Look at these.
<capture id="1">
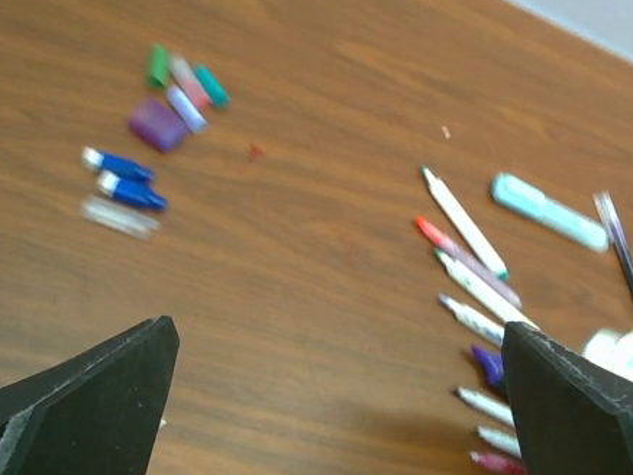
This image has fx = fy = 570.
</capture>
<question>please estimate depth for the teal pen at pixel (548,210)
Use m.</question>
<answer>0.471 m</answer>
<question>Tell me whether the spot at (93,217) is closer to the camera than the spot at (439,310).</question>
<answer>Yes</answer>
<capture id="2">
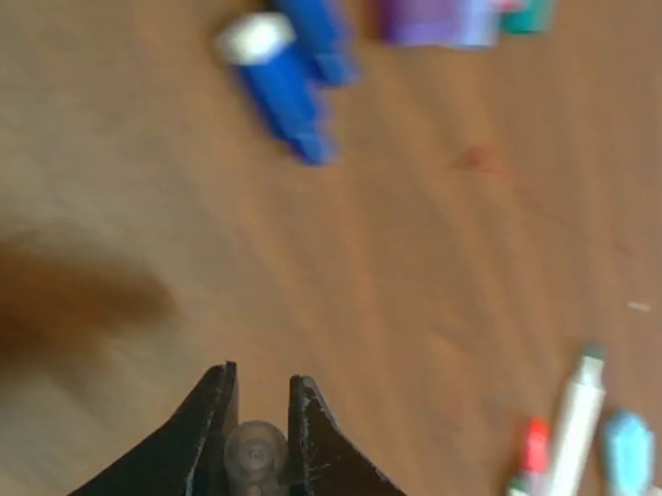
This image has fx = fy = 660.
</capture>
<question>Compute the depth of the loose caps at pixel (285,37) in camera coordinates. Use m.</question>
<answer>0.158 m</answer>
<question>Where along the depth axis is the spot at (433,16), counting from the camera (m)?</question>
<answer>0.184 m</answer>
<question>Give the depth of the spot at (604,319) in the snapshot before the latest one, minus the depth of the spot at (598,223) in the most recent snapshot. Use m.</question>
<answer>0.160 m</answer>
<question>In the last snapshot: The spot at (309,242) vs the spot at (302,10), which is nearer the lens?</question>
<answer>The spot at (302,10)</answer>
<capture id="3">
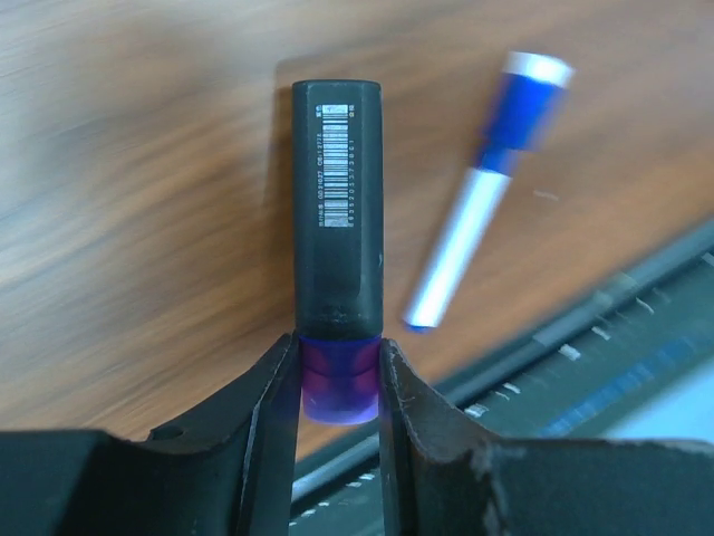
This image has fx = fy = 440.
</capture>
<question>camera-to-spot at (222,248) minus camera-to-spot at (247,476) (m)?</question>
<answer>0.074 m</answer>
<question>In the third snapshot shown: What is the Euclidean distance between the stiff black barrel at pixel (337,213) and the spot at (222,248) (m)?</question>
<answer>0.044 m</answer>
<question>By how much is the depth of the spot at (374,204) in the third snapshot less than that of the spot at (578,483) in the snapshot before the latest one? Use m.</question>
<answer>0.234 m</answer>
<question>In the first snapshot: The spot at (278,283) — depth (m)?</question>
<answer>0.383 m</answer>
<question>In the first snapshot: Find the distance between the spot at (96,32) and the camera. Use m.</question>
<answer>0.413 m</answer>
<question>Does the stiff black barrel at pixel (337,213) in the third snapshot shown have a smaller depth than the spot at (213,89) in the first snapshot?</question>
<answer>Yes</answer>
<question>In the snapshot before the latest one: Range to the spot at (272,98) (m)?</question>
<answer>0.161 m</answer>
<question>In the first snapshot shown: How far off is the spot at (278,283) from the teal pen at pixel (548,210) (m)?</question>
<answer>0.247 m</answer>
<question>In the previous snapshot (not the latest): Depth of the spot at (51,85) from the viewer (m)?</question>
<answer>0.135 m</answer>
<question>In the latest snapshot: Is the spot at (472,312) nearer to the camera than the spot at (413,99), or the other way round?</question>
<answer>The spot at (413,99)</answer>
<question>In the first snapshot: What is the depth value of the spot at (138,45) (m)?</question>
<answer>0.420 m</answer>
